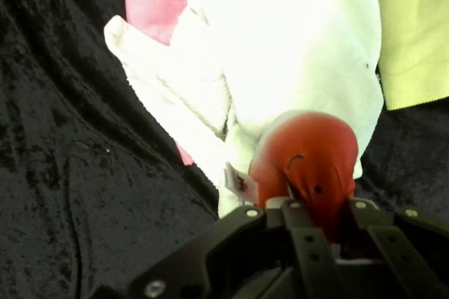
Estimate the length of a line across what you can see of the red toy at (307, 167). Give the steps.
True span ≈ 4.9 cm
Opposite edges: (262, 145), (353, 189)
Span in pixels = √((353 − 262)² + (189 − 145)²) = 101 px
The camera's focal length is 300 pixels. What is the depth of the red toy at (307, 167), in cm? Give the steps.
Distance from the camera = focal length × true span / span in pixels = 300 × 4.9 / 101 = 14.6 cm
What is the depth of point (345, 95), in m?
0.202
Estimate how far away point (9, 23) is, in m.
0.312
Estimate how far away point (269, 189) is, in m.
0.149
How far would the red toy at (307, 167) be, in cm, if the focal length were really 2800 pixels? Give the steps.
Distance from the camera = focal length × true span / span in pixels = 2800 × 4.9 / 101 = 135.8 cm
